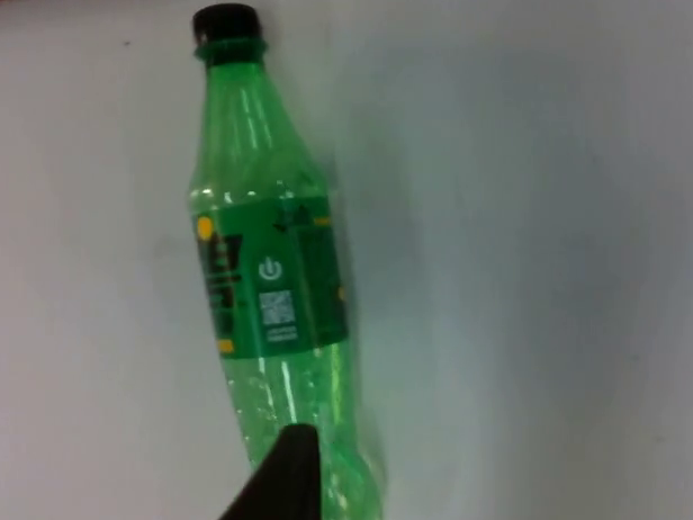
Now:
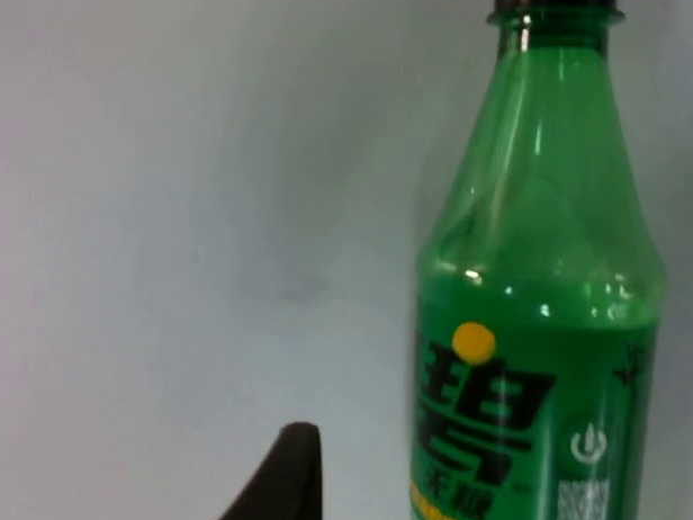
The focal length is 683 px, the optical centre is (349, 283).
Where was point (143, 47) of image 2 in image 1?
[46, 116]
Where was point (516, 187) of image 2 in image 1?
[220, 139]
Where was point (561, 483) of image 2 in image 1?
[260, 294]
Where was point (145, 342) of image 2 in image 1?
[70, 293]
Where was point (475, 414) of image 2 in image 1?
[215, 269]
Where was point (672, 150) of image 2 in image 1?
[359, 113]
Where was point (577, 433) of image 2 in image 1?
[261, 264]
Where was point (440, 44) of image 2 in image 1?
[209, 79]
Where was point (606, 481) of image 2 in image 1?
[288, 290]
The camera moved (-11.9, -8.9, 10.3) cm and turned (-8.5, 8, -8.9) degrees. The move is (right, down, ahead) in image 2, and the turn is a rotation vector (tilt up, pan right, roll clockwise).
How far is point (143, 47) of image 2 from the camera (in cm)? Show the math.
Match in image 1: (46, 116)
Lens distortion: small
With the camera's turn undone = (46, 116) rotated by (8.5, -8, 8.9) degrees = (-55, -74)
Shift in x = -55 - 143 = -198 px
Pixels from centre = -55 - 349 = -404 px
Depth = (focal length × move right - pixels from centre × move ahead) / shift = (683 × (-11.9) - (-404) × 10.3) / (-198) = (-8127.7 - (-4161.2)) / (-198) = -3966.5 / (-198) = 20.0 cm
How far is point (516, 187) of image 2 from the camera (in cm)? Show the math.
Match in image 1: (220, 139)
Lens distortion: small
With the camera's turn undone = (220, 139) rotated by (8.5, -8, 8.9) degrees = (144, -6)
Shift in x = 144 - 516 = -372 px
Pixels from centre = 144 - 349 = -205 px
Depth = (focal length × move right - pixels from centre × move ahead) / shift = (683 × (-11.9) - (-205) × 10.3) / (-372) = (-8127.7 - (-2111.5)) / (-372) = -6016.2 / (-372) = 16.2 cm
